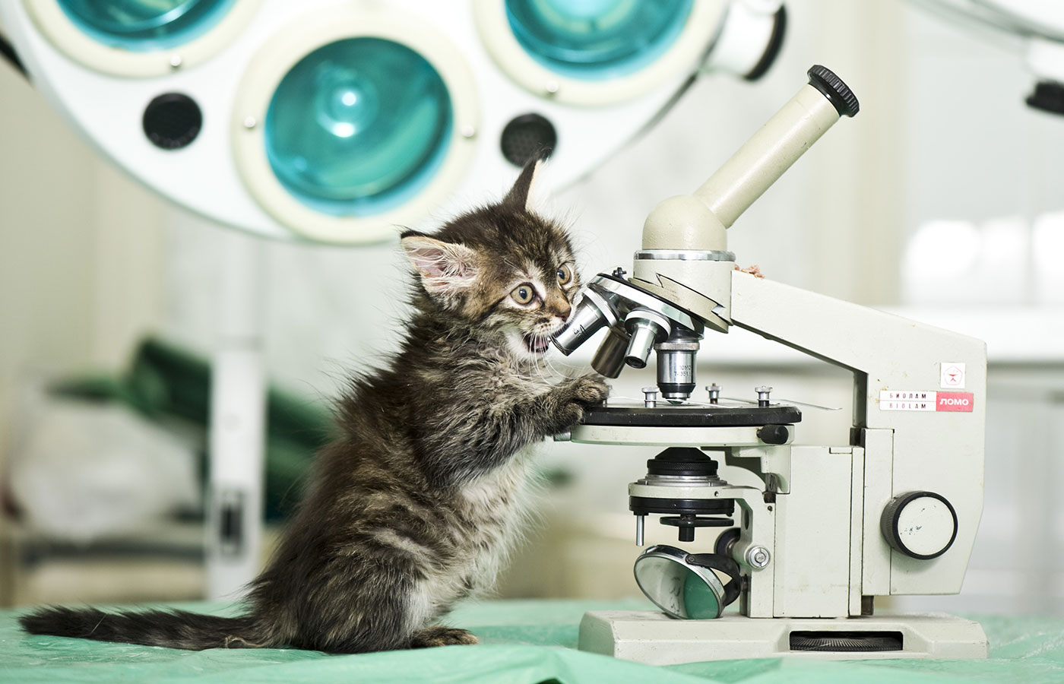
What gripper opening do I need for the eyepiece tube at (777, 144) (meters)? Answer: 0.023 m.
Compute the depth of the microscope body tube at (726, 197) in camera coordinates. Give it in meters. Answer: 0.820 m.
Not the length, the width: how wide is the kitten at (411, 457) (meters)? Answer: 0.113 m.
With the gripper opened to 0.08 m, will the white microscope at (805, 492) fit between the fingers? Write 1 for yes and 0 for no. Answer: 0
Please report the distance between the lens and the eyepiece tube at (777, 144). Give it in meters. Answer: 0.819 m.
